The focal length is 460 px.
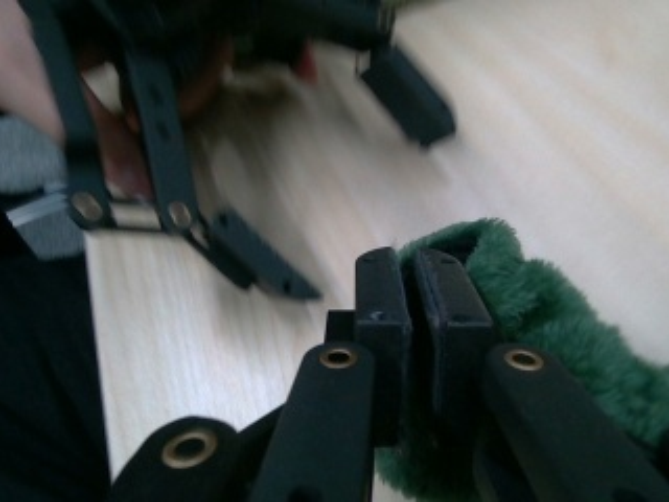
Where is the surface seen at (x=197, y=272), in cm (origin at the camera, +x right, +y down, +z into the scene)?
(-5.2, 0.8, 17.7)

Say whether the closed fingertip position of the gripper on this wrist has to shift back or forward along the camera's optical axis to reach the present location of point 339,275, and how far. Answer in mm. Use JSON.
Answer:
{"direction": "forward", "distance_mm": 52}

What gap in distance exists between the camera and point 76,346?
0.258m

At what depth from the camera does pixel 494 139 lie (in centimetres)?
18.3

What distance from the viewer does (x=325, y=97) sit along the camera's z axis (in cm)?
21.6

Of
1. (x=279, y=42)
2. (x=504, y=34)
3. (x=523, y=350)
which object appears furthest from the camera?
(x=504, y=34)

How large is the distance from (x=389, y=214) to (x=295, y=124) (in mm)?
70

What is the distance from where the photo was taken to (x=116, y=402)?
0.511 feet

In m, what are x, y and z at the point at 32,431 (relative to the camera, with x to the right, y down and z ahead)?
(-0.152, 0.091, 0.236)

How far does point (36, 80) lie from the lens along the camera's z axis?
138 mm

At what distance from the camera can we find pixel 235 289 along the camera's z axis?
6.70 inches

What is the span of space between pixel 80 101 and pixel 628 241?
0.171 meters

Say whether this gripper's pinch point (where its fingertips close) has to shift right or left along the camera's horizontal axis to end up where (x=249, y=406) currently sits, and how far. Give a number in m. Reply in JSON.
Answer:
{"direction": "left", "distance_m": 0.042}

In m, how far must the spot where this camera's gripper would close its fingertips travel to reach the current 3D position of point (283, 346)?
0.059

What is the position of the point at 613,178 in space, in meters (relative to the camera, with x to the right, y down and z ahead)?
(0.103, -0.027, 0.162)

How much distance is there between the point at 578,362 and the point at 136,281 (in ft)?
0.512

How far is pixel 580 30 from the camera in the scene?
0.678ft

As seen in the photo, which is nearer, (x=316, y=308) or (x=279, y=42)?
(x=316, y=308)

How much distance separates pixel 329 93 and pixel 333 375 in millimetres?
180

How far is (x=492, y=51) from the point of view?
0.210m

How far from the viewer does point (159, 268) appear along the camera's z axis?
0.182 metres

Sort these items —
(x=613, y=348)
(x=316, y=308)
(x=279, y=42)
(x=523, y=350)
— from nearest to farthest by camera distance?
(x=523, y=350) < (x=613, y=348) < (x=316, y=308) < (x=279, y=42)

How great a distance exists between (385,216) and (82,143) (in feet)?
0.332

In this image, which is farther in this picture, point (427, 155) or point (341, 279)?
point (427, 155)

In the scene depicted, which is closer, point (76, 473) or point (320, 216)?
point (320, 216)

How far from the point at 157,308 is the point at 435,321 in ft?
0.422

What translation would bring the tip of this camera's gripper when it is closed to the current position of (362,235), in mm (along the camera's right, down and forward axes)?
(-4, -12, 60)
